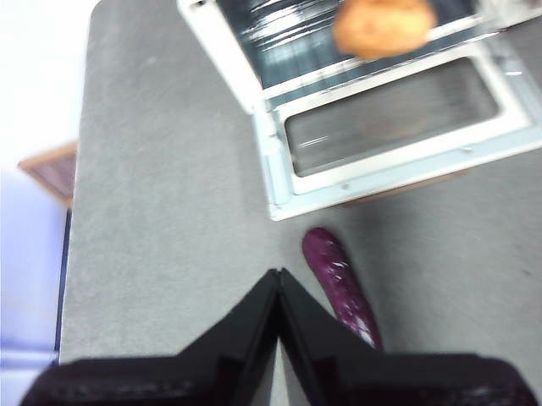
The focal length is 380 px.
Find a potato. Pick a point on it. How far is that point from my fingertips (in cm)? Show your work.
Where the fingertips would meet: pixel (280, 295), depth: about 12.3 cm
Potato: pixel (383, 25), depth: about 34.3 cm
Ahead = object depth - fingertip depth = 34.3 - 12.3 = 22.0 cm
Right of the fingertips: about 9.3 cm
Down from the fingertips: about -18.8 cm
Straight-line distance = sqrt(ahead^2 + right^2 + down^2) = sqrt(22.0^2 + 9.3^2 + (-18.8)^2) = 30.4 cm
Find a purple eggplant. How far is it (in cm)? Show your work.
Location: (340, 288)
Edges: (327, 297), (359, 282)
Size in pixels = sqrt((359 - 327)^2 + (297 - 282)^2) = 35 px
Physical size: about 3.6 cm
Depth = focal length * physical size / size in pixels = 380 * 3.6 / 35 = 39.1 cm
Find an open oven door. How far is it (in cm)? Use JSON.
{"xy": [398, 127], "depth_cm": 46.2}
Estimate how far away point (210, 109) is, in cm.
56.7
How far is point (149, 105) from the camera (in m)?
0.610
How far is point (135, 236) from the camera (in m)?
0.525
